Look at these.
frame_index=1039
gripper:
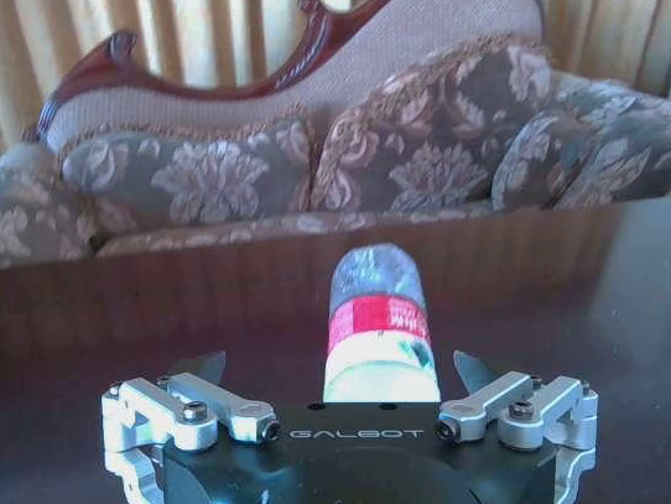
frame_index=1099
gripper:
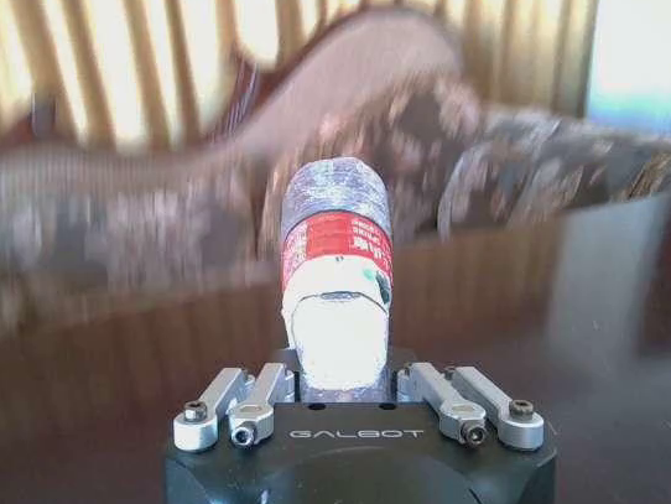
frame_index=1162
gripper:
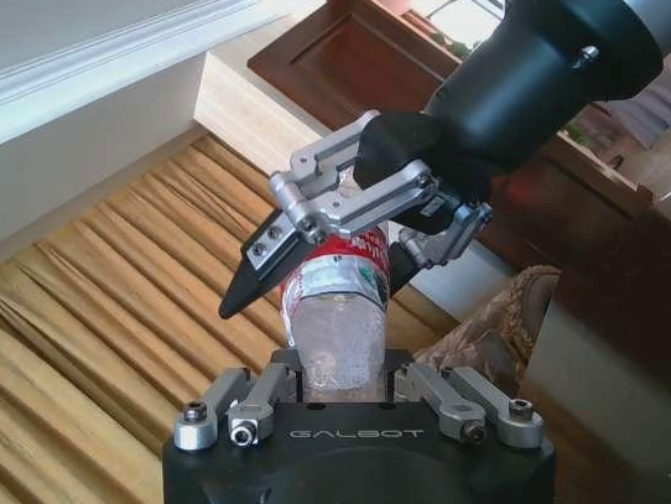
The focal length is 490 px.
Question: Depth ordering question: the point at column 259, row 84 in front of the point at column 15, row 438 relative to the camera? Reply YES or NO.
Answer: NO.

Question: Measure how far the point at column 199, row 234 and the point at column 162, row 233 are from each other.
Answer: Approximately 19.8 centimetres.

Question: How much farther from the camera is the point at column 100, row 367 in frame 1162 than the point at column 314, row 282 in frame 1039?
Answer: 167.9 centimetres.

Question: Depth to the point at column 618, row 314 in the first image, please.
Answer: Approximately 38.0 centimetres.

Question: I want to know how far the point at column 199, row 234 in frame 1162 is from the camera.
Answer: Approximately 267.6 centimetres.

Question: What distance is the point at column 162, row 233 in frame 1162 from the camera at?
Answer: Approximately 259.0 centimetres.

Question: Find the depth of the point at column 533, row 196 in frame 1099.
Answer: Approximately 115.5 centimetres.

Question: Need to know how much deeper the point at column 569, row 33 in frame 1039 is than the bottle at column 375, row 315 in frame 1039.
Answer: Approximately 197.3 centimetres.

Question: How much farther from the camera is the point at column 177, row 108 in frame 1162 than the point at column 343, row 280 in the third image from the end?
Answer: 209.5 centimetres.

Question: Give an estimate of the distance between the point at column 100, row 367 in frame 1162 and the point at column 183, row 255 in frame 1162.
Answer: Approximately 71.0 centimetres.

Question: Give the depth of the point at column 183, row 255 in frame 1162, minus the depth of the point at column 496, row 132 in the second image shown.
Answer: 107.4 centimetres.

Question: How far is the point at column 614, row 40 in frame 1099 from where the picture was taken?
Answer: Approximately 198.5 centimetres.

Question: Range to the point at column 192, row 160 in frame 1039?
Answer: Approximately 132.6 centimetres.

